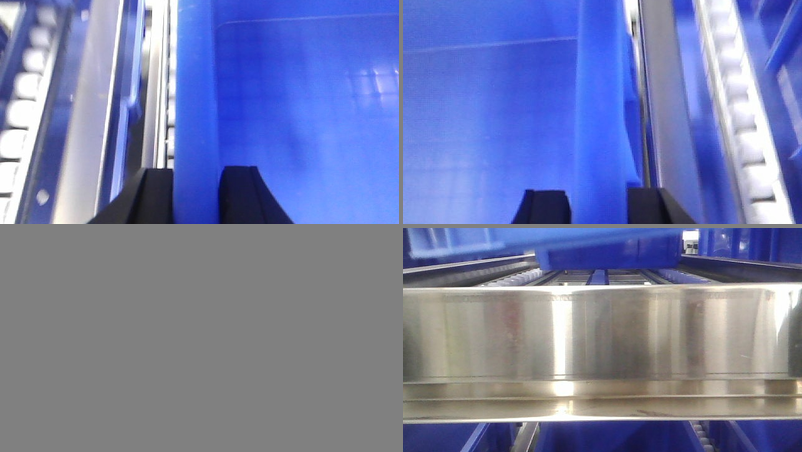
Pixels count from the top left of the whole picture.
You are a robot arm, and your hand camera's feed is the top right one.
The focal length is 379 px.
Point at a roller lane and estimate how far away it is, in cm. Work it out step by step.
Position in the image: (738, 116)
Edges: (720, 128), (766, 117)
Span in the image = sqrt((766 - 720)**2 + (128 - 117)**2) = 47 px
Actual span ~ 4.4 cm
Depth = focal length * actual span / span in the image = 379 * 4.4 / 47 = 35.5 cm
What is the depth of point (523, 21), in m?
0.30
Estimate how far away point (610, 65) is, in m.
0.12
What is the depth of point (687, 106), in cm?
32.4
